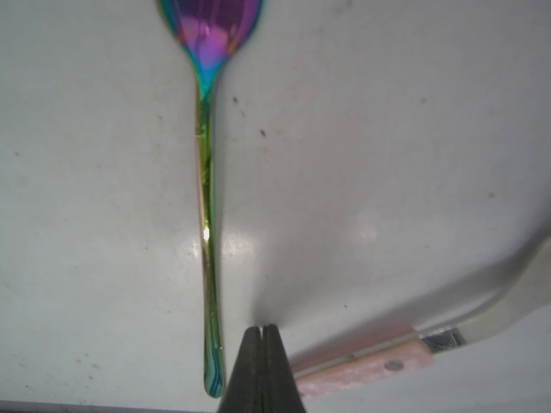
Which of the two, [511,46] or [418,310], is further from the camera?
[418,310]

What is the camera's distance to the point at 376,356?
0.288 feet

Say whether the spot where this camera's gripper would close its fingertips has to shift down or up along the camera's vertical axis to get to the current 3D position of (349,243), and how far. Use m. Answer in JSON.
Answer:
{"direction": "up", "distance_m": 0.040}

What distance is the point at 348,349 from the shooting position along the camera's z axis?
0.099 meters

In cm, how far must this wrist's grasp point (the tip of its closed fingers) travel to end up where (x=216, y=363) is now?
3.6

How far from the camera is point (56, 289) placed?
10.0 cm

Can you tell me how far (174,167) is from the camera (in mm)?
67

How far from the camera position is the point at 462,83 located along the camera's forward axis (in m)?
0.052

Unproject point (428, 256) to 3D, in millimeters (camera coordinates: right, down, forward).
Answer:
(47, 14, 73)

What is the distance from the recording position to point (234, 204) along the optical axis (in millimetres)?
71

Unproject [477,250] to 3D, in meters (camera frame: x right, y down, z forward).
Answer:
(0.059, 0.012, 0.071)

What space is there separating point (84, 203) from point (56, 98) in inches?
1.24

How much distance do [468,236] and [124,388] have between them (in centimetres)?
19.3

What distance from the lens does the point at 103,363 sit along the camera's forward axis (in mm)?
128

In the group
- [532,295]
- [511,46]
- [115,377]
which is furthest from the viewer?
[115,377]

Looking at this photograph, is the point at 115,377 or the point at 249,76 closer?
the point at 249,76

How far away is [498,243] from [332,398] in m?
0.102

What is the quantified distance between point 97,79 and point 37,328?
13.8cm

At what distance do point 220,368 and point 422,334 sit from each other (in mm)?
90

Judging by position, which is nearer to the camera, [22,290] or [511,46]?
[511,46]

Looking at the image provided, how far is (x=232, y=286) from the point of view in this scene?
8.8cm

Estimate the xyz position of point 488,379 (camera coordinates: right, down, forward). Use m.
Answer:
(0.089, 0.067, 0.101)

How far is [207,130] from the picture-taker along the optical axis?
60 mm

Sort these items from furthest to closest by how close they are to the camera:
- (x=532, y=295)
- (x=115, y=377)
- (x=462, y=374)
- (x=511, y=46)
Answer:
(x=115, y=377) > (x=462, y=374) > (x=532, y=295) > (x=511, y=46)

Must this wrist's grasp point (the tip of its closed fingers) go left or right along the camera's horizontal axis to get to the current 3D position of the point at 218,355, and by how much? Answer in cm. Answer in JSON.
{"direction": "left", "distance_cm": 2.3}

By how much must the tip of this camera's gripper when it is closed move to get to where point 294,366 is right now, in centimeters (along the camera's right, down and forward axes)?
(1.3, 1.9, 1.3)

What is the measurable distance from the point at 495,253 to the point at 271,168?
7.0 centimetres
